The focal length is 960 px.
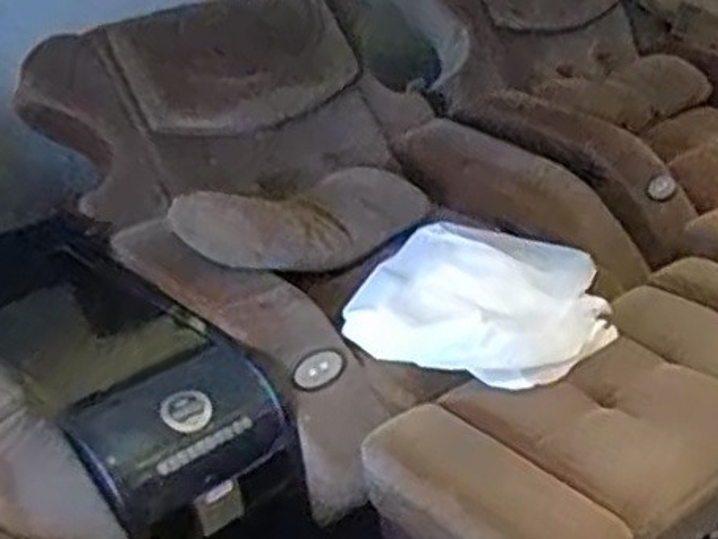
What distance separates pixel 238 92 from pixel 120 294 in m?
0.56

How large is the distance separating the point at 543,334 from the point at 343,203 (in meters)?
0.55

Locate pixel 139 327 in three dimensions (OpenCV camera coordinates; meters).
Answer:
(-0.491, 0.135, 2.257)

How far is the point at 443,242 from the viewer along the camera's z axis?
1.95 m

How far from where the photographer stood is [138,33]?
2.49m

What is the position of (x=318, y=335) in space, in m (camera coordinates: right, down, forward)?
(-0.070, 0.121, 1.756)

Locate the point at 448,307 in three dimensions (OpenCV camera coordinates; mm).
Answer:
(165, 70, 1753)

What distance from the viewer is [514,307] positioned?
1784mm

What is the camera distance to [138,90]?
221.2 centimetres

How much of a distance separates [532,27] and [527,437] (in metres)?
1.52

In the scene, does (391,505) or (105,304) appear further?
(105,304)

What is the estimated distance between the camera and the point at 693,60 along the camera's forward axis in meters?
2.69

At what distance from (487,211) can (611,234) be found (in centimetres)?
28.7

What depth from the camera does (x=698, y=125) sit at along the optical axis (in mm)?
2534

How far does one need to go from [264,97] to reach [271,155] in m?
0.21

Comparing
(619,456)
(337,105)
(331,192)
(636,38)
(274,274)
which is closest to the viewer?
(619,456)

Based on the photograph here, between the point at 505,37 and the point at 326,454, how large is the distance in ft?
5.03

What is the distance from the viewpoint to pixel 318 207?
2031mm

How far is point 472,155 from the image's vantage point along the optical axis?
227.8cm

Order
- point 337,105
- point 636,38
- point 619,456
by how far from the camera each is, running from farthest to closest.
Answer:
point 636,38
point 337,105
point 619,456

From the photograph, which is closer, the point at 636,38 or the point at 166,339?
the point at 166,339

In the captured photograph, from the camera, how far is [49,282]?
2262 mm

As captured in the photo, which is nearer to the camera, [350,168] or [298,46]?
[350,168]
